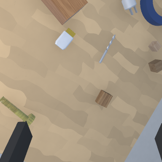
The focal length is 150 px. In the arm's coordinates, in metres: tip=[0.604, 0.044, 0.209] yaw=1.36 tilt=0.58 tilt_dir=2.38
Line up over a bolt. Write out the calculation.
Bolt: pixel (17, 111)
Spot straight below the gripper: (60, 75)
Offset right in the image ≈ -0.086 m
Offset up in the image ≈ -0.065 m
Image right, in the arm's axes = (cos(yaw), sin(yaw)) = (cos(1.36), sin(1.36)) = (0.209, 0.978)
Image up, in the arm's axes = (-sin(yaw), cos(yaw)) = (-0.978, 0.209)
Move = offset right × image right + offset up × image up = -0.086 × (0.209, 0.978) + (-0.065) × (-0.978, 0.209) = (0.046, -0.098) m
Target = tip + move = (0.604, 0.044) + (0.046, -0.098) = (0.650, -0.054) m
Length of the move = √(0.046² + (-0.098)²) = 0.108 m
Lined up already (within 0.02 m)? 0.108 ≥ 0.02, so no
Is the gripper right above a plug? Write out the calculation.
Plug: pixel (65, 39)
Spot straight below the gripper: (60, 75)
Offset right in the image ≈ 0.008 m
Offset up in the image ≈ 0.081 m
Image right, in the arm's axes = (cos(yaw), sin(yaw)) = (cos(1.36), sin(1.36)) = (0.209, 0.978)
Image up, in the arm's axes = (-sin(yaw), cos(yaw)) = (-0.978, 0.209)
Move = offset right × image right + offset up × image up = 0.008 × (0.209, 0.978) + 0.081 × (-0.978, 0.209) = (-0.078, 0.025) m
Target = tip + move = (0.604, 0.044) + (-0.078, 0.025) = (0.526, 0.069) m
Length of the move = √((-0.078)² + 0.025²) = 0.082 m
Lined up (within 0.02 m)? 0.082 ≥ 0.02, so no
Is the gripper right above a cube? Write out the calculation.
Cube: pixel (156, 66)
Spot straight below the gripper: (60, 75)
Offset right in the image ≈ 0.241 m
Offset up in the image ≈ 0.019 m
Image right, in the arm's axes = (cos(yaw), sin(yaw)) = (cos(1.36), sin(1.36)) = (0.209, 0.978)
Image up, in the arm's axes = (-sin(yaw), cos(yaw)) = (-0.978, 0.209)
Move = offset right × image right + offset up × image up = 0.241 × (0.209, 0.978) + 0.019 × (-0.978, 0.209) = (0.032, 0.240) m
Target = tip + move = (0.604, 0.044) + (0.032, 0.240) = (0.636, 0.284) m
Length of the move = √(0.032² + 0.240²) = 0.242 m
Lined up (within 0.02 m)? 0.242 ≥ 0.02, so no
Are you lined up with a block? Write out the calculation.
Block: pixel (103, 98)
Spot straight below the gripper: (60, 75)
Offset right in the image ≈ 0.098 m
Offset up in the image ≈ -0.058 m
Image right, in the arm's axes = (cos(yaw), sin(yaw)) = (cos(1.36), sin(1.36)) = (0.209, 0.978)
Image up, in the arm's axes = (-sin(yaw), cos(yaw)) = (-0.978, 0.209)
Move = offset right × image right + offset up × image up = 0.098 × (0.209, 0.978) + (-0.058) × (-0.978, 0.209) = (0.077, 0.084) m
Target = tip + move = (0.604, 0.044) + (0.077, 0.084) = (0.681, 0.128) m
Length of the move = √(0.077² + 0.084²) = 0.114 m
Lined up (within 0.02 m)? 0.114 ≥ 0.02, so no
